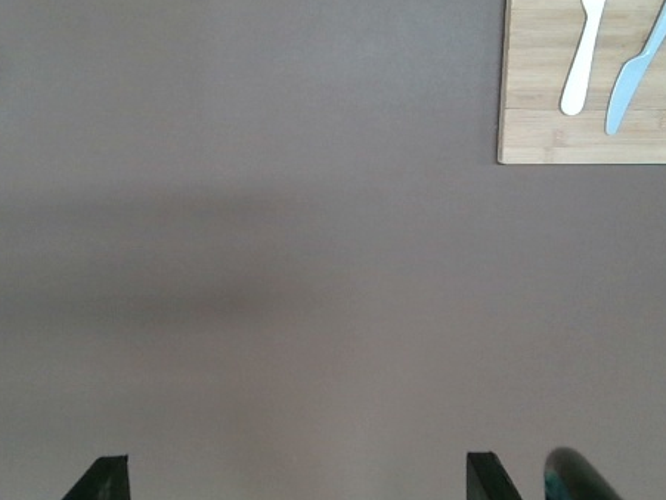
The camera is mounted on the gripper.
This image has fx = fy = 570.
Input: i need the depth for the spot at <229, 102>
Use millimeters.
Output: 571 mm
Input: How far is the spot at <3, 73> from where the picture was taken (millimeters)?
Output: 556 mm
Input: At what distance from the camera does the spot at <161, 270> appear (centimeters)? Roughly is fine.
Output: 61 cm
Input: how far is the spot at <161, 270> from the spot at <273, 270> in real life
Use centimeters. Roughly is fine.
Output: 12 cm
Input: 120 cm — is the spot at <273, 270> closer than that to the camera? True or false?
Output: true
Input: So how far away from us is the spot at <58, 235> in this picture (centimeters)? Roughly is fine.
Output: 60 cm
